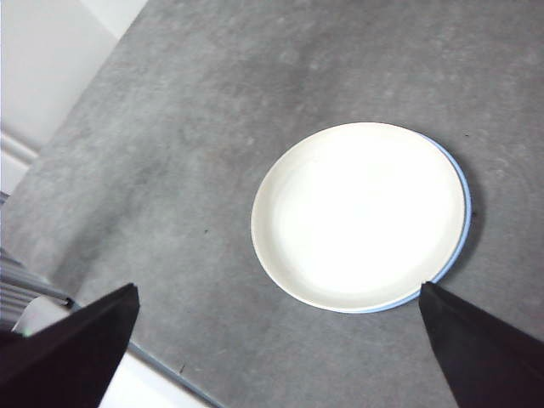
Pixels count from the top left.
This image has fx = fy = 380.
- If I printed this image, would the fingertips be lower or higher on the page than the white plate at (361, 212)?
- Lower
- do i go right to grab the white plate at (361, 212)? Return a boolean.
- True
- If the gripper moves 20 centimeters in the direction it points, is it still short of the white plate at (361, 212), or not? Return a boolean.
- True
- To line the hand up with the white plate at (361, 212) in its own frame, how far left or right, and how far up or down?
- Right: 8.5 centimeters / down: 8.0 centimeters
